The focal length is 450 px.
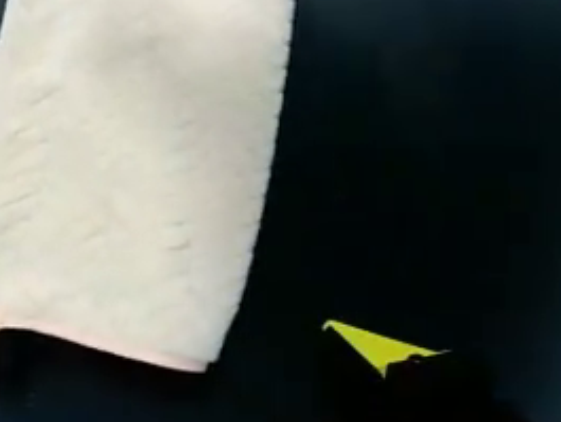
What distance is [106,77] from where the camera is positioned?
24.9 cm

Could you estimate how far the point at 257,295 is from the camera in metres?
0.266

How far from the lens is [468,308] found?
0.285 meters

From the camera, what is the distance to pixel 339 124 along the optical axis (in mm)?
283

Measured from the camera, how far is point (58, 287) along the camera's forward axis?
21.8 centimetres

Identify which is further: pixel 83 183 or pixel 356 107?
pixel 356 107

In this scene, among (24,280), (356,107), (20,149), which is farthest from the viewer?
(356,107)

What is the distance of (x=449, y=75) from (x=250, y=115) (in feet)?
0.501

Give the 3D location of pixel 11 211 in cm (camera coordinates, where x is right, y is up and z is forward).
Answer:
(-15.5, -0.3, 22.8)

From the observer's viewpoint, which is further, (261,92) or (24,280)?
(261,92)

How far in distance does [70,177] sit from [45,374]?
12.9cm

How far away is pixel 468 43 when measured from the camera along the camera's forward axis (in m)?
0.304

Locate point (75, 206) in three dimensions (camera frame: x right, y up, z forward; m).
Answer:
(-0.115, 0.001, 0.235)

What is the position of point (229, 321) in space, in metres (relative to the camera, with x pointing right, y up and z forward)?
(-0.027, -0.063, 0.251)

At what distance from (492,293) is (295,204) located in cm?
15.7

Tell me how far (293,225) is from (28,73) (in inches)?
7.77

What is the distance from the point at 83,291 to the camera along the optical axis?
22.0 centimetres

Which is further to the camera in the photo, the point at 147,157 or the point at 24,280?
the point at 147,157

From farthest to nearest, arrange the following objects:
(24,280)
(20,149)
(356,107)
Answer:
(356,107), (20,149), (24,280)

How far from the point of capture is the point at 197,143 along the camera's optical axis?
0.255m

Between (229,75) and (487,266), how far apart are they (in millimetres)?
216

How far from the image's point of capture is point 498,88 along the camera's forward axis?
0.997ft

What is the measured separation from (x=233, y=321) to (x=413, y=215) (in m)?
0.131
